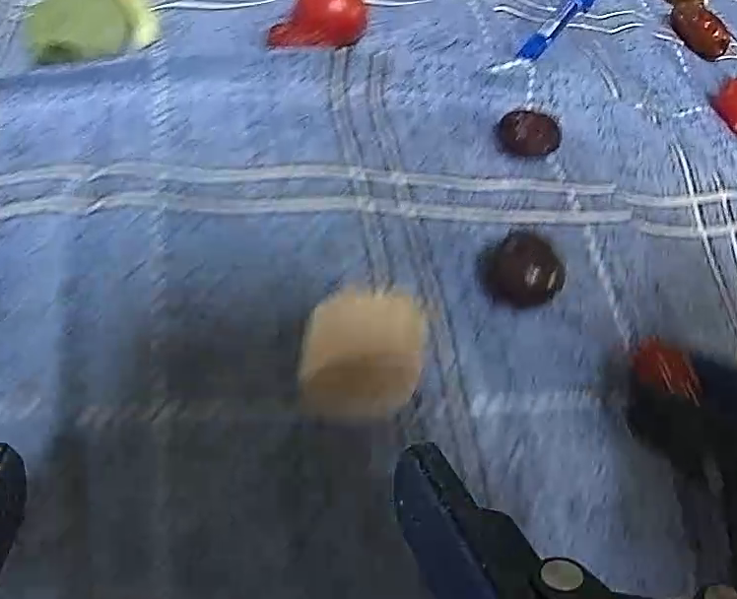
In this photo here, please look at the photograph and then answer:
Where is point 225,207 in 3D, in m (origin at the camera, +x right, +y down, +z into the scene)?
(-0.046, -0.030, 0.192)

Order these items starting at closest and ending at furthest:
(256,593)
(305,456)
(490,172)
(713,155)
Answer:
(256,593), (305,456), (490,172), (713,155)

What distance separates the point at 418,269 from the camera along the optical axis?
0.644 ft

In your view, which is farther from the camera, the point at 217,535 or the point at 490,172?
the point at 490,172

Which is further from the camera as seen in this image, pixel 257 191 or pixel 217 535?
pixel 257 191

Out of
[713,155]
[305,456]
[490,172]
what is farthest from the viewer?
[713,155]

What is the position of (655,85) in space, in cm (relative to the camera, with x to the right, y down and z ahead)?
(16.6, -11.3, 29.6)

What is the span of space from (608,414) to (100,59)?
8.78 inches

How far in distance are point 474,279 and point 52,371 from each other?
0.440ft

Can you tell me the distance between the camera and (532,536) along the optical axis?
15.9 cm

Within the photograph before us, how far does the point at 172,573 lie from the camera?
0.133 m

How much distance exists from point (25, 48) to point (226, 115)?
3.88 inches

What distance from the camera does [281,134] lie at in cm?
21.5

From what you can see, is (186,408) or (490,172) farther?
(490,172)

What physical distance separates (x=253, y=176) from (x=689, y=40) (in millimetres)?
318

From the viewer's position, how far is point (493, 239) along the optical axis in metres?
0.211

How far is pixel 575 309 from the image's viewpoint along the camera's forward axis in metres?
0.203

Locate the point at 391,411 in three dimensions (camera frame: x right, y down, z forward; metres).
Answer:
(0.007, 0.031, 0.168)

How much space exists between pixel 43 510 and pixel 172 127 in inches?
5.54

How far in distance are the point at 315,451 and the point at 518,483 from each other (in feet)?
0.197

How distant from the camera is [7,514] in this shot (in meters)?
0.086

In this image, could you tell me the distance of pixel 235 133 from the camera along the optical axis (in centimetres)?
21.0

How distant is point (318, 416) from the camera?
0.163m
